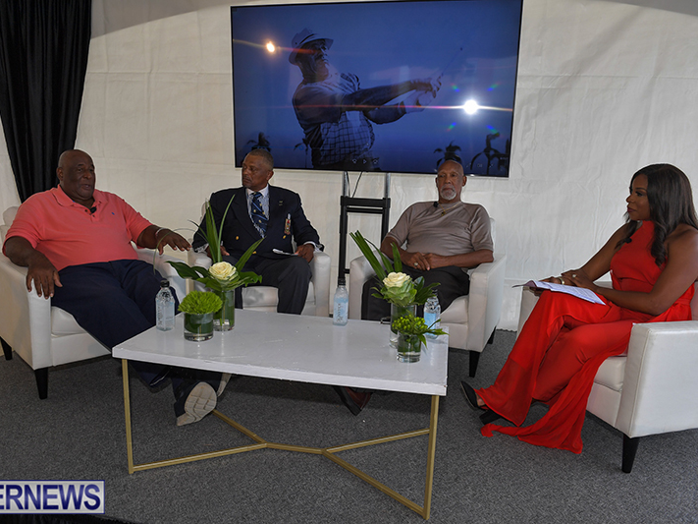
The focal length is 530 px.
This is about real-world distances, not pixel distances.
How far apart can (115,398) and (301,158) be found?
217cm

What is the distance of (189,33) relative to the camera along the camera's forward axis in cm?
400

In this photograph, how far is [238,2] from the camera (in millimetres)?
3882

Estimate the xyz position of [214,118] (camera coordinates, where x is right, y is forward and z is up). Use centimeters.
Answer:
(-104, 409, 111)

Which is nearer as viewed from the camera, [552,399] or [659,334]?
[659,334]

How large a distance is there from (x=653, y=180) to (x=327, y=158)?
2.25 meters

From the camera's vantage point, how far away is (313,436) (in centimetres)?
225

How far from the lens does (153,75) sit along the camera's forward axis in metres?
4.10

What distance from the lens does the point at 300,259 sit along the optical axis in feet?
10.0

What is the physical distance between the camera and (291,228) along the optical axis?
3.38 metres

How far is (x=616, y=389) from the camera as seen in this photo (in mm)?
2071

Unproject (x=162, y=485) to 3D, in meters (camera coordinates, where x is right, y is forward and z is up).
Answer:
(-0.66, 1.88, -0.79)

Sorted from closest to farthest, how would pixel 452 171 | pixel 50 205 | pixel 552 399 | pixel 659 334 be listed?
1. pixel 659 334
2. pixel 552 399
3. pixel 50 205
4. pixel 452 171

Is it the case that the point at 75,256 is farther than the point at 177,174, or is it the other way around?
the point at 177,174

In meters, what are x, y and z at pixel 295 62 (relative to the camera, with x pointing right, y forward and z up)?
(-0.39, 3.85, 1.45)

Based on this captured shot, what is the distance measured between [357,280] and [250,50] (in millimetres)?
2056

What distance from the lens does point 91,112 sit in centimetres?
421

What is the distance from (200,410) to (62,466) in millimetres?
527

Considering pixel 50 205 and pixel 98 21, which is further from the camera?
pixel 98 21

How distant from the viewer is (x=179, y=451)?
209 centimetres

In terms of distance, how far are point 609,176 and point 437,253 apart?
144 centimetres

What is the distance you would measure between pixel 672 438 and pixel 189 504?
2039 millimetres

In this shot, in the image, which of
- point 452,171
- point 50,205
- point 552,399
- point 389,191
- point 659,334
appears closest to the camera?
point 659,334
